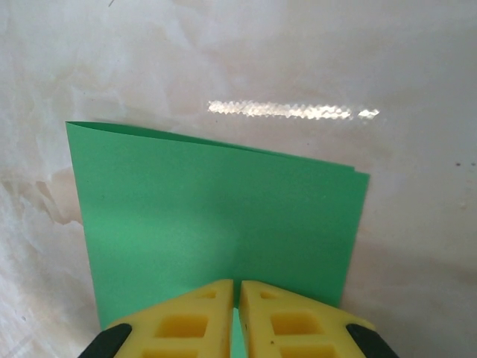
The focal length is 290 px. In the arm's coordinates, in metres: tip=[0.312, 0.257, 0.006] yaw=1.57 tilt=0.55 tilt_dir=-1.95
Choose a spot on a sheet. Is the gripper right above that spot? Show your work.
Sheet: at (216, 216)
Where the gripper would land: (240, 292)
Error right in the image ~ -0.006 m
Error up in the image ~ 0.026 m
Image right, in the arm's axes = (cos(yaw), sin(yaw)) = (cos(1.57), sin(1.57)) = (0.001, 1.000)
Image up, in the arm's axes = (-sin(yaw), cos(yaw)) = (-1.000, 0.001)
Move = error right * image right + error up * image up = -0.006 * (0.001, 1.000) + 0.026 * (-1.000, 0.001) = (-0.026, -0.006) m
New position = tip + move = (0.312, 0.257) + (-0.026, -0.006) = (0.286, 0.251) m
Length of the move = sqrt((-0.026)**2 + (-0.006)**2) = 0.027 m
Lined up (within 0.02 m)? 0.027 >= 0.02, so no
